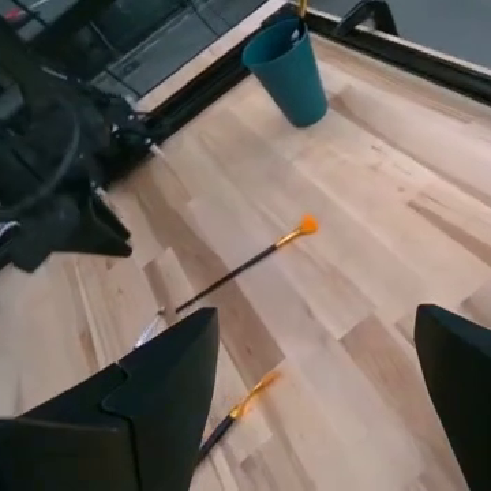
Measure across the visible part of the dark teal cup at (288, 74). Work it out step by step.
Physical size ≈ 6.6 cm
Edges: (261, 82), (316, 67)
Size in the image = √((316 − 261)² + (82 − 67)²) = 57 px
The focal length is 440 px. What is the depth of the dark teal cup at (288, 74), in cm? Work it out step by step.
Distance = focal length × physical size / size in the image = 440 × 6.6 / 57 = 50.9 cm
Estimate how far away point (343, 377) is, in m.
0.36
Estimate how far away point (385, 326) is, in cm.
36.7
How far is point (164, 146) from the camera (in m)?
0.69
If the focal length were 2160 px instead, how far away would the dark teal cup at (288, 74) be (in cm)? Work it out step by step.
Distance = focal length × physical size / size in the image = 2160 × 6.6 / 57 = 250.1 cm
